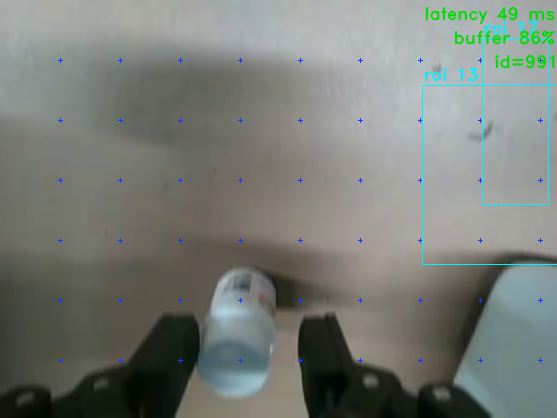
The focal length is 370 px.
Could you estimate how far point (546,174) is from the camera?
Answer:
The depth is 174 mm.
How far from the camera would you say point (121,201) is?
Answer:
Looks like 181 mm.
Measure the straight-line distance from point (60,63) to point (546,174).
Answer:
Close to 229 mm.
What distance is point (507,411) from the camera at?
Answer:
About 155 mm.
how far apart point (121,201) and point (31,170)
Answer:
It comes to 46 mm.
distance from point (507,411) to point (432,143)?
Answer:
The distance is about 121 mm.
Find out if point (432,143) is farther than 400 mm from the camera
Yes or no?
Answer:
no
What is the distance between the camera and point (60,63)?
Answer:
Point (60,63) sits about 162 mm away.
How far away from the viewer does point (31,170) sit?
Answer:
Depth: 176 mm.
